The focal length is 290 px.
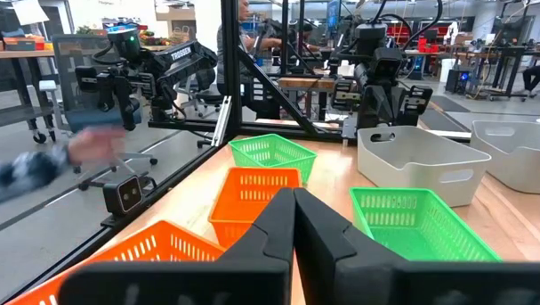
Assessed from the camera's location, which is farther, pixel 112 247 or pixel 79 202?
pixel 79 202

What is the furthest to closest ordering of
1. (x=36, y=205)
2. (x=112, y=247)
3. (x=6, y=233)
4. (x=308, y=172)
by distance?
1. (x=36, y=205)
2. (x=6, y=233)
3. (x=308, y=172)
4. (x=112, y=247)

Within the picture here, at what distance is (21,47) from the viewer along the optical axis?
210.3cm

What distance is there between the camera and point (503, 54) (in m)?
3.88

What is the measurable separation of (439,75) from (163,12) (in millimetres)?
4005

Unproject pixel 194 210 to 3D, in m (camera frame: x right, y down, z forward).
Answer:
(-0.116, 0.089, 0.440)

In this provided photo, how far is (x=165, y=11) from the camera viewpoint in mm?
3531

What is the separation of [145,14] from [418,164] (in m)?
4.07

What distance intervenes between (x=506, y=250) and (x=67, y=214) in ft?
6.76

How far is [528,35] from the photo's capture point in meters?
3.79

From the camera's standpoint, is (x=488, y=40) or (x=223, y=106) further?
(x=488, y=40)

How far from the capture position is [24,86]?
8.186 feet

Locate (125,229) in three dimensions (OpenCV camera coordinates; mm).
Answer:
(-201, 107, 399)

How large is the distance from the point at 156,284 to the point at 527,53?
5.19m

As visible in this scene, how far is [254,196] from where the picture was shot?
43.9 cm

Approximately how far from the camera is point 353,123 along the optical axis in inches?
31.55

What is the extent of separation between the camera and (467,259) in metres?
0.30

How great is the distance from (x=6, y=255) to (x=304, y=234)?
189.7 cm

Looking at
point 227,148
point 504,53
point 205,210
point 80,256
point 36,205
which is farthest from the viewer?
point 504,53

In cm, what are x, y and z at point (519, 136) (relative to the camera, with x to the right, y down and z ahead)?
(52.2, -3.4, 60.1)

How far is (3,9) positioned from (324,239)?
349.0 centimetres

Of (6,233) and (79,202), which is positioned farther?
(79,202)

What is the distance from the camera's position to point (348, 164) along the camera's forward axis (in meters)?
0.61
